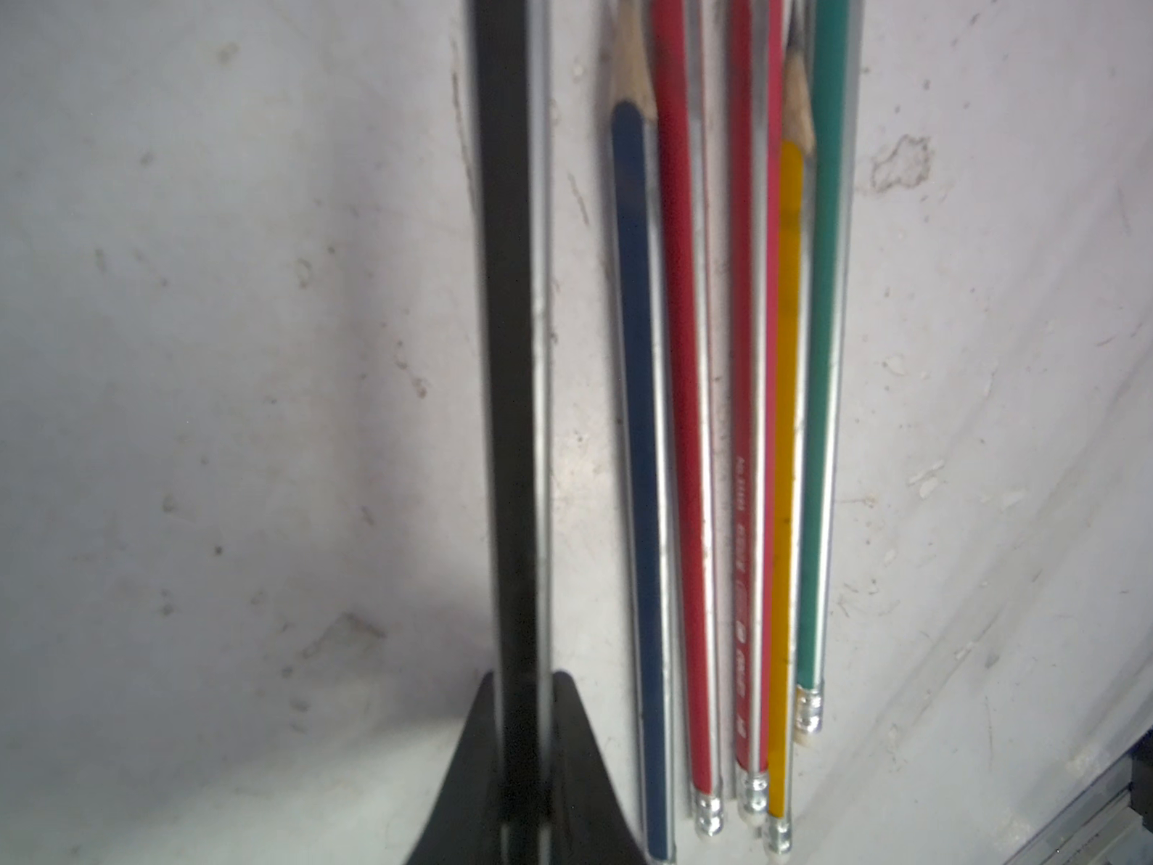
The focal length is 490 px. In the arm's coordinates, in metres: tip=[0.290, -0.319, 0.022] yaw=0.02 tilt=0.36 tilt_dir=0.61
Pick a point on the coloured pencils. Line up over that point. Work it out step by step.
Coloured pencils: pixel (743, 444)
Spot straight below the gripper: (528, 684)
Offset right in the picture ≈ 0.042 m
Offset up in the picture ≈ 0.045 m
Picture right, in the arm's axes = (cos(yaw), sin(yaw)) = (cos(0.02), sin(0.02)) = (1.000, 0.020)
Picture up, in the arm's axes = (-sin(yaw), cos(yaw)) = (-0.020, 1.000)
Move = offset right * picture right + offset up * picture up = 0.042 * (1.000, 0.020) + 0.045 * (-0.020, 1.000) = (0.041, 0.046) m
New position = tip + move = (0.290, -0.319) + (0.041, 0.046) = (0.331, -0.273) m
Length of the move = sqrt(0.041^2 + 0.046^2) = 0.062 m
Lined up before the move (within 0.02 m)? 0.062 >= 0.02, so no
